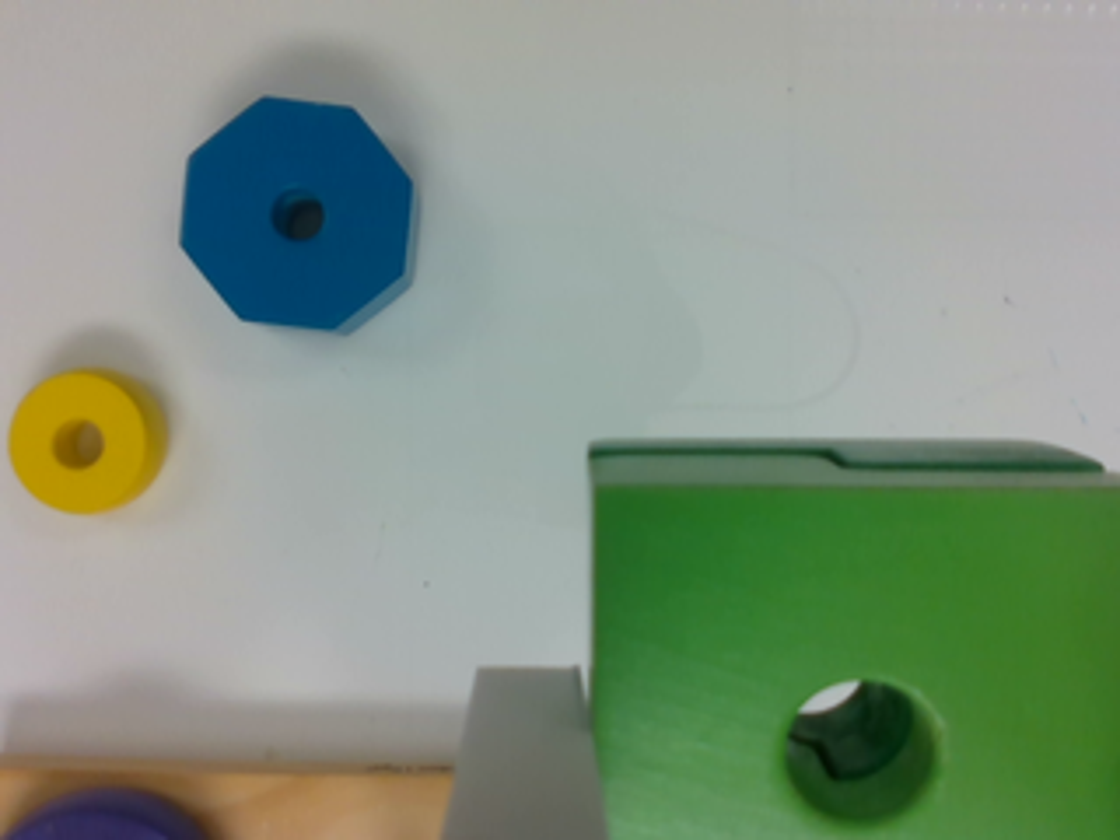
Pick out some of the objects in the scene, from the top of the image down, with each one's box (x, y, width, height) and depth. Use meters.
1. blue octagonal block: [182, 98, 231, 234], 0.356 m
2. yellow round ring: [10, 371, 158, 143], 0.361 m
3. wooden board: [0, 760, 452, 80], 0.347 m

